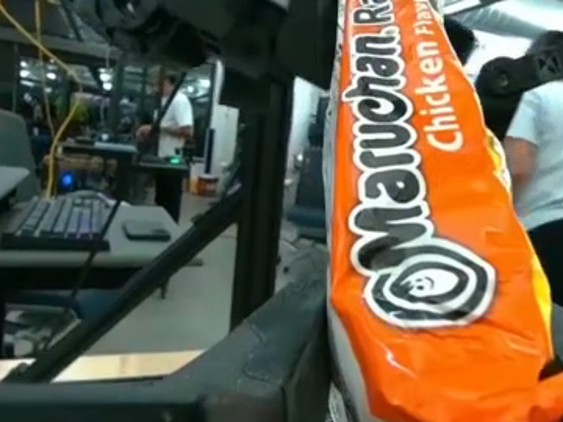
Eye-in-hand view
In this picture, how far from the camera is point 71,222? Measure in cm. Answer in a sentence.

Looking through the camera, point 71,222 is about 102.1 cm away.

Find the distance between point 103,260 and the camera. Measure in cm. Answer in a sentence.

The camera is separated from point 103,260 by 89.0 cm.

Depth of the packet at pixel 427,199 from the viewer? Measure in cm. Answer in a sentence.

From the viewpoint of this photo, the packet at pixel 427,199 is 7.8 cm away.

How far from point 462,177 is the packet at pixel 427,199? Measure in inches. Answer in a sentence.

Between the packet at pixel 427,199 and point 462,177, the distance is 0.3 in.

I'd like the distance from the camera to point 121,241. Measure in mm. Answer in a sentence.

From the viewpoint of this photo, point 121,241 is 1003 mm away.

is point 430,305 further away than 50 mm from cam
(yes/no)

Yes.

